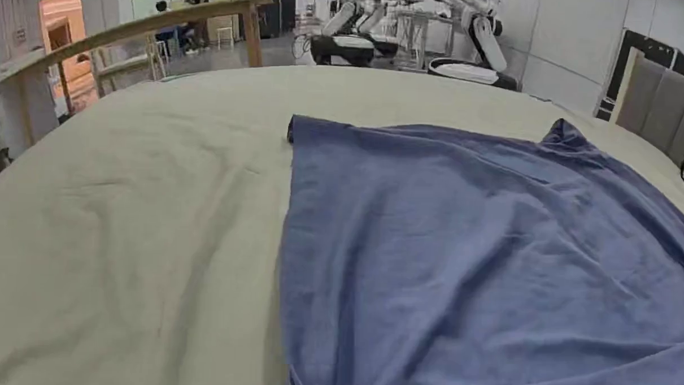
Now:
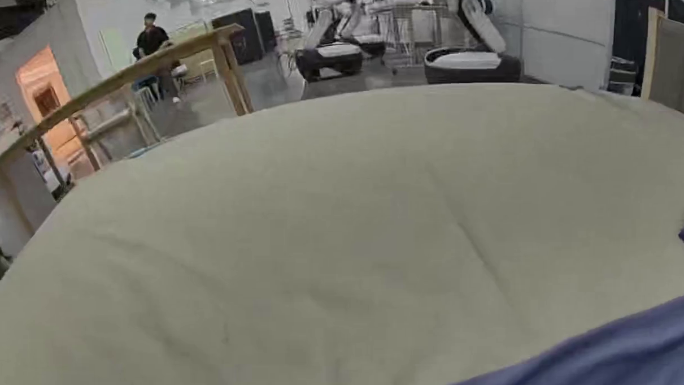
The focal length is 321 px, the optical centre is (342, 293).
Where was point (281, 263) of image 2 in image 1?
[285, 128]
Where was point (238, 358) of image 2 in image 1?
[252, 155]
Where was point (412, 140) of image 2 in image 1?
[388, 96]
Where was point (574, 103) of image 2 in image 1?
[533, 106]
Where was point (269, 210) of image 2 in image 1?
[280, 110]
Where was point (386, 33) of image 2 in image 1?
[401, 36]
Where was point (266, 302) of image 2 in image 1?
[274, 140]
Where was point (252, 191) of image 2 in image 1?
[269, 102]
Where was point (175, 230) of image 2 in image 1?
[210, 114]
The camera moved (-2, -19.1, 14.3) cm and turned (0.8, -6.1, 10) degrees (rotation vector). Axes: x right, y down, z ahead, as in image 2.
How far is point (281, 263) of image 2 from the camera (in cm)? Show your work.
Match in image 1: (285, 128)
Lens distortion: too large to triangulate
Depth by eye ~ 29.2 cm
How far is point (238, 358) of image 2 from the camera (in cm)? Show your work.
Match in image 1: (252, 155)
Lens distortion: too large to triangulate
Depth by eye ~ 22.8 cm
